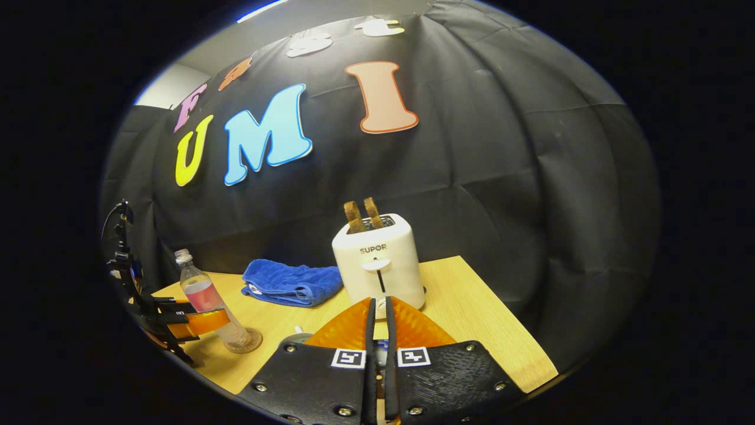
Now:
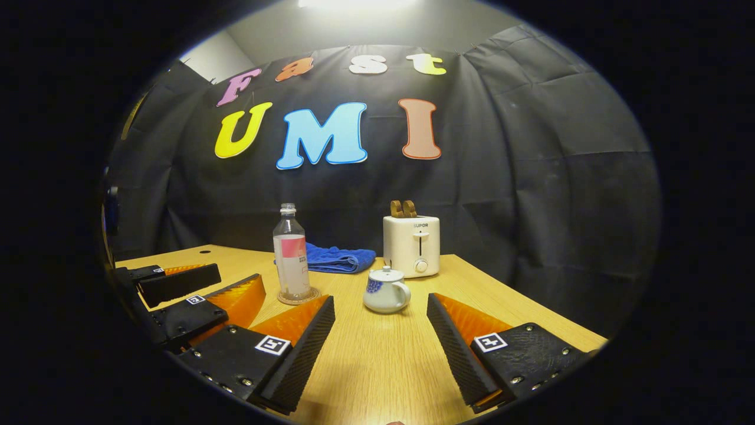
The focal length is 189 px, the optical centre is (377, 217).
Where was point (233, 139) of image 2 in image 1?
[187, 163]
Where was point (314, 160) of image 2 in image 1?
[256, 167]
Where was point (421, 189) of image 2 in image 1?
[399, 173]
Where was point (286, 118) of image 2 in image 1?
[227, 126]
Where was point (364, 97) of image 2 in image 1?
[304, 78]
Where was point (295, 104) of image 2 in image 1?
[234, 109]
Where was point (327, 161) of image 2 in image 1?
[269, 164]
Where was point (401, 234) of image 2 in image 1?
[347, 265]
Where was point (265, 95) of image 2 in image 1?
[209, 109]
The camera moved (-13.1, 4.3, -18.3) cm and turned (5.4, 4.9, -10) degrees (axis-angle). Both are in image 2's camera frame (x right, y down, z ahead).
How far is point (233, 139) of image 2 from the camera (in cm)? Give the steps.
Match in image 1: (187, 163)
Lens distortion: too large to triangulate
Depth by eye ~ 58.7 cm
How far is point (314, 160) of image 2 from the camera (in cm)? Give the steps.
Match in image 1: (256, 167)
Lens distortion: too large to triangulate
Depth by eye ~ 62.0 cm
